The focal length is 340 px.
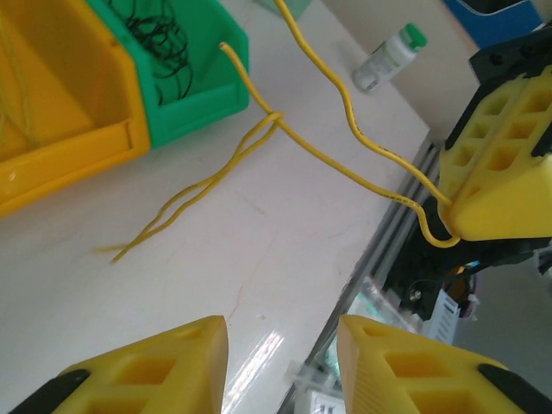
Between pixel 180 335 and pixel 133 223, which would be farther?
pixel 133 223

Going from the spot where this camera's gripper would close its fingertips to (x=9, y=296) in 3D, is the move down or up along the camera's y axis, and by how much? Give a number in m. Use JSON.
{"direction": "down", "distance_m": 0.019}

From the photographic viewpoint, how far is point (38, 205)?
0.23m

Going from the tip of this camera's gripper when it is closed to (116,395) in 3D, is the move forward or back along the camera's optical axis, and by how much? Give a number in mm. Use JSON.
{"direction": "back", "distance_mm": 36}

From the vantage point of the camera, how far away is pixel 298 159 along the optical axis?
0.39m

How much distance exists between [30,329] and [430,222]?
0.46m

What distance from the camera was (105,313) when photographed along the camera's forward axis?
8.87 inches

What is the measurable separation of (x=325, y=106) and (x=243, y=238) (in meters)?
0.25

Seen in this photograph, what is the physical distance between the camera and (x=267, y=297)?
29.8cm

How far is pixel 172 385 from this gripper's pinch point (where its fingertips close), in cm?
4.0

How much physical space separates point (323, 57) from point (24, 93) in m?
0.41

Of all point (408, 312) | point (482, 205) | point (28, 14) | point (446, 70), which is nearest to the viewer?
point (482, 205)

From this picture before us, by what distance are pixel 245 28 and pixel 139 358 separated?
456 mm

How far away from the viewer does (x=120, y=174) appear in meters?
0.27

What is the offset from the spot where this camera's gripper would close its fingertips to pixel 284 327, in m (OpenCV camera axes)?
(0.005, 0.070, 0.201)

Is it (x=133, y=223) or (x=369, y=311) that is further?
(x=369, y=311)

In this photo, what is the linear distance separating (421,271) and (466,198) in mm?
317

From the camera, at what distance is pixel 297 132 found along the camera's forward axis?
412 millimetres

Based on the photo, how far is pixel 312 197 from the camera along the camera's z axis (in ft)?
1.25

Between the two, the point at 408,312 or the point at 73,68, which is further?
the point at 408,312

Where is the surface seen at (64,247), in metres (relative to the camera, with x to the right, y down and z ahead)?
(-0.144, 0.028, 0.228)

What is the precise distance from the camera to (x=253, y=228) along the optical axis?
0.32 metres

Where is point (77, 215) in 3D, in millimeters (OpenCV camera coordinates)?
(-142, 6, 241)

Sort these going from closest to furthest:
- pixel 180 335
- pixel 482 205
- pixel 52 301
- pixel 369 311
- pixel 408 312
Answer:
1. pixel 180 335
2. pixel 482 205
3. pixel 52 301
4. pixel 369 311
5. pixel 408 312

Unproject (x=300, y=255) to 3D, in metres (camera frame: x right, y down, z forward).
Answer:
(0.024, 0.049, 0.337)

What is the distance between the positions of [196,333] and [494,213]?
10.9 cm

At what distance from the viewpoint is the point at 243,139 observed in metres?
0.35
